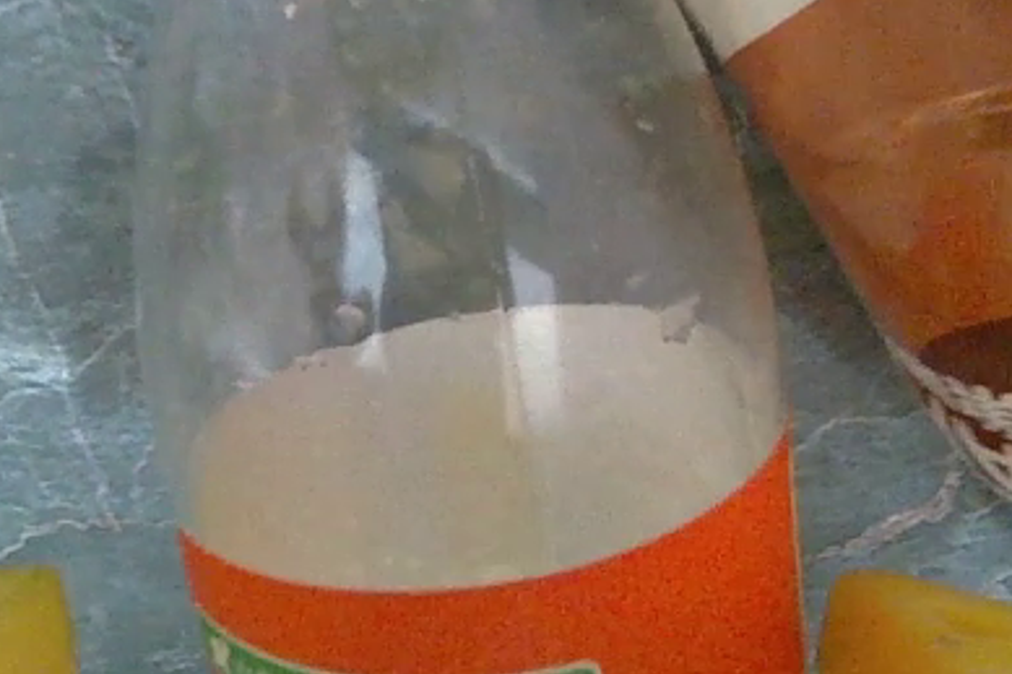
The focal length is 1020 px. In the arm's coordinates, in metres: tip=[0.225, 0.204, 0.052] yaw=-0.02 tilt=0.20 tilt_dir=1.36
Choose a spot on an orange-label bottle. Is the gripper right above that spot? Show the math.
Orange-label bottle: pixel (474, 402)
Spot straight below the gripper: (449, 616)
Gap right in the image ≈ 0.001 m
Gap up in the image ≈ 0.030 m
Image right, in the arm's axes = (cos(yaw), sin(yaw)) = (cos(-0.02), sin(-0.02)) = (1.000, -0.020)
Image up, in the arm's axes = (-sin(yaw), cos(yaw)) = (0.020, 1.000)
Move = gap right × image right + gap up × image up = 0.001 × (1.000, -0.020) + 0.030 × (0.020, 1.000) = (0.002, 0.030) m
New position = tip + move = (0.225, 0.204) + (0.002, 0.030) = (0.227, 0.234) m
Distance to move = √(0.002² + 0.030²) = 0.030 m
Lined up (within 0.02 m)? 0.030 ≥ 0.02, so no
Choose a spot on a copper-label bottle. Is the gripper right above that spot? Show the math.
Copper-label bottle: pixel (1008, 61)
Spot straight below the gripper: (449, 616)
Gap right in the image ≈ 0.035 m
Gap up in the image ≈ 0.053 m
Image right, in the arm's axes = (cos(yaw), sin(yaw)) = (cos(-0.02), sin(-0.02)) = (1.000, -0.020)
Image up, in the arm's axes = (-sin(yaw), cos(yaw)) = (0.020, 1.000)
Move = gap right × image right + gap up × image up = 0.035 × (1.000, -0.020) + 0.053 × (0.020, 1.000) = (0.036, 0.052) m
New position = tip + move = (0.225, 0.204) + (0.036, 0.052) = (0.261, 0.256) m
Distance to move = √(0.036² + 0.052²) = 0.063 m
Lined up (within 0.02 m)? 0.063 ≥ 0.02, so no
